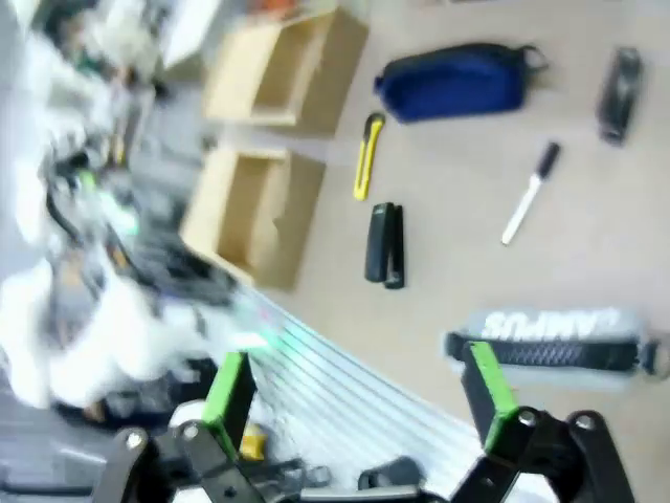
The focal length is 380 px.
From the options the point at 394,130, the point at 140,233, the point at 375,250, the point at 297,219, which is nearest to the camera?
the point at 375,250

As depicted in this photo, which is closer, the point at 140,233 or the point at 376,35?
the point at 376,35

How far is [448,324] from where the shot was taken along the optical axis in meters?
0.470

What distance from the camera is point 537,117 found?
40.5 centimetres

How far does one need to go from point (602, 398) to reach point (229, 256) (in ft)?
2.385

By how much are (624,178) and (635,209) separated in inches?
1.42

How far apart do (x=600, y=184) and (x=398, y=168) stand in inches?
11.71

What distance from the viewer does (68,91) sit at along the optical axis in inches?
158.25

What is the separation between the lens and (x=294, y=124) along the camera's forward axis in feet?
2.035

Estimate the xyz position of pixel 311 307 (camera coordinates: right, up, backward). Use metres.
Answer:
(-0.042, -0.084, -0.666)

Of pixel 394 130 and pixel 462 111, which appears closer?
pixel 462 111

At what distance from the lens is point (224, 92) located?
80.9 centimetres

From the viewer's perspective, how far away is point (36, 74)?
362.9 cm

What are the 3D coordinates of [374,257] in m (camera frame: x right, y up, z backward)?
(0.052, 0.003, -0.511)

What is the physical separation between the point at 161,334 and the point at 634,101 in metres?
0.941

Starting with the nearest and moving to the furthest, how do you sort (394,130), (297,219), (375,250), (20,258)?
(375,250)
(394,130)
(297,219)
(20,258)

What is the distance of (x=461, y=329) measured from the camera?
1.488ft

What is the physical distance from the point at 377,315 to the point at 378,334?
0.092ft

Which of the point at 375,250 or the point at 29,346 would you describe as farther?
the point at 29,346

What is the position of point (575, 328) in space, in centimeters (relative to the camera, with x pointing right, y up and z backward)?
(25.9, -7.4, -35.2)

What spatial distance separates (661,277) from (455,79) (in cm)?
33.6

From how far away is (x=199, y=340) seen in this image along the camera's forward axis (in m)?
0.878

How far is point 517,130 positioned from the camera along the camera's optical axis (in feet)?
1.393
